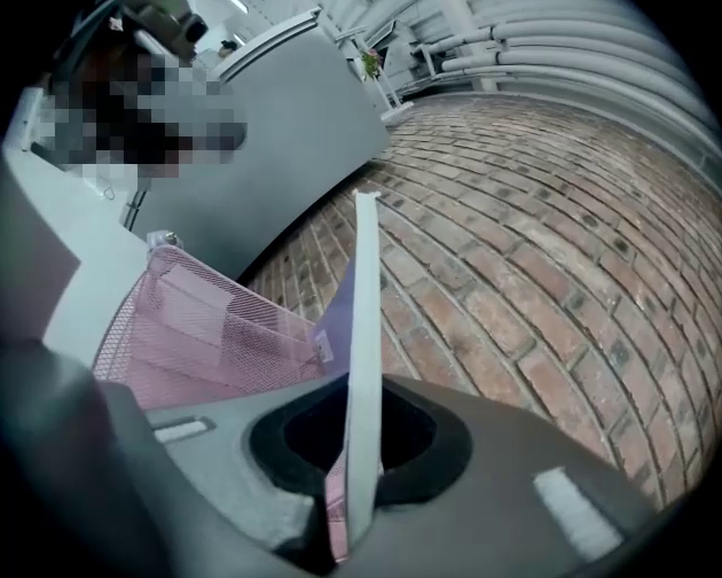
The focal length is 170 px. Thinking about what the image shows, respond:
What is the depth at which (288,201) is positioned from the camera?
1.789 feet

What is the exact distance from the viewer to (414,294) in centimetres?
30.1

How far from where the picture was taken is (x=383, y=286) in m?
0.346

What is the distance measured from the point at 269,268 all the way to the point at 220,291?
0.566 m

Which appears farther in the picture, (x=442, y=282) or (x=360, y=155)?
(x=360, y=155)

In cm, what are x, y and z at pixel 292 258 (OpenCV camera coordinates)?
(-25.2, -11.2, 61.2)

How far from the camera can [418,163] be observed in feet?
1.637

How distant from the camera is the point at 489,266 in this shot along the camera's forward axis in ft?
0.815

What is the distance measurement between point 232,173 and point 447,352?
0.716 metres

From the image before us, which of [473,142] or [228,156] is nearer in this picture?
[228,156]

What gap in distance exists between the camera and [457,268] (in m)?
0.278

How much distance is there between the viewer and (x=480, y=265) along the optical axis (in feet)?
0.846

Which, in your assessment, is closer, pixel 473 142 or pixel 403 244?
pixel 403 244

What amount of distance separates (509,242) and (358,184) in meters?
0.591

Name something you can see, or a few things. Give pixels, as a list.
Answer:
- notebook (363, 340)
- organizer (193, 328)

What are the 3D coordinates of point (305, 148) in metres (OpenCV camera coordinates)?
(-0.176, -0.442, 0.445)

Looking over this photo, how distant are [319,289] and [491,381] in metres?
0.406

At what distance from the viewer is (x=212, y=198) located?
42.7cm
